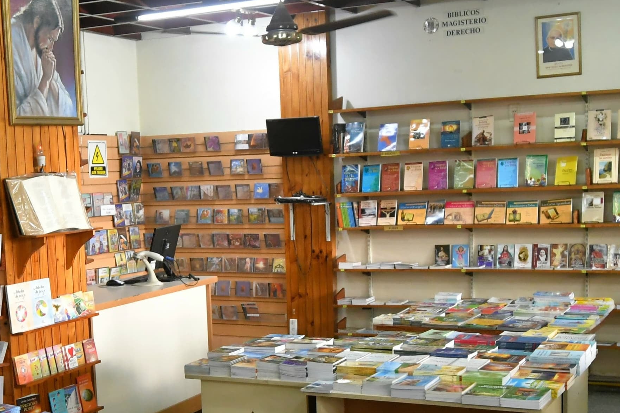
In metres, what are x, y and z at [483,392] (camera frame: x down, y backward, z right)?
(0.83, -4.05, 0.76)

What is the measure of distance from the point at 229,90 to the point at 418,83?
224cm

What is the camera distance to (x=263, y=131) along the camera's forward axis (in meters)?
10.3

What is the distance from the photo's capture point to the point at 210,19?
9975mm

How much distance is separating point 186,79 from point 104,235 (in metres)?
2.07

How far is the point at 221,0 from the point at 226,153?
223 centimetres

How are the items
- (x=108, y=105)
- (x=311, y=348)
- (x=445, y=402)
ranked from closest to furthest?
(x=445, y=402) < (x=311, y=348) < (x=108, y=105)

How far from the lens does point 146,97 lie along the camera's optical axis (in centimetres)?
1100

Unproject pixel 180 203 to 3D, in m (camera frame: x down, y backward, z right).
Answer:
(-0.03, -10.85, -1.56)

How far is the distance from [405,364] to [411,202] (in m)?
5.08

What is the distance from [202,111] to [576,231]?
437 cm

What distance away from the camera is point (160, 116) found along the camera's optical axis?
10.9m

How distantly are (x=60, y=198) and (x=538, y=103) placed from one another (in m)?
5.15

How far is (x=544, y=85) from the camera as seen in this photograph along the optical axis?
9.04m

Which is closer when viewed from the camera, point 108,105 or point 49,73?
point 49,73

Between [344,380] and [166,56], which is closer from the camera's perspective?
[344,380]

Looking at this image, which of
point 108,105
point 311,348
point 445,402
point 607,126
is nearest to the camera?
point 445,402

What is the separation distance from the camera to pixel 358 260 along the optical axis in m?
9.90

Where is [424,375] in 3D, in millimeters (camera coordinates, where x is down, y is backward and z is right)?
(806, -4325, 543)

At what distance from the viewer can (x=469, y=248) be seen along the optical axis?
368 inches

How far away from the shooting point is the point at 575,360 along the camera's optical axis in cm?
470

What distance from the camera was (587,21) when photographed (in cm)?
885

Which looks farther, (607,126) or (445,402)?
(607,126)
